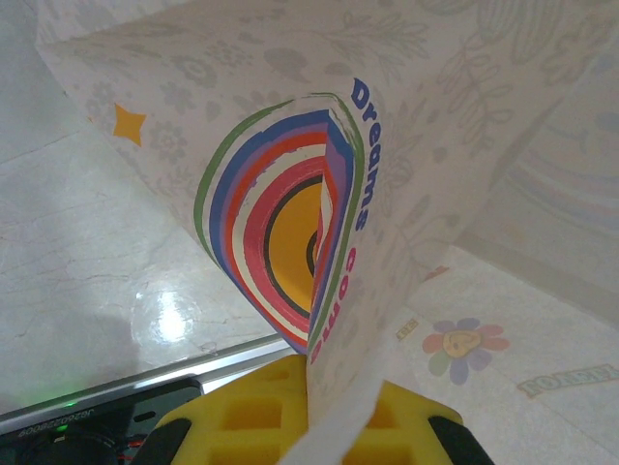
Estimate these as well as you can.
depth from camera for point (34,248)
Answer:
~23.9 centimeters
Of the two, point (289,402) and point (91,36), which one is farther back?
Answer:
point (91,36)
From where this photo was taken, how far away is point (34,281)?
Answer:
~24.5 centimeters
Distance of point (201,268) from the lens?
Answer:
~28.0 centimeters
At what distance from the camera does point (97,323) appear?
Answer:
~26.6 centimeters
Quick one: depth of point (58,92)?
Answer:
~22.1 centimeters
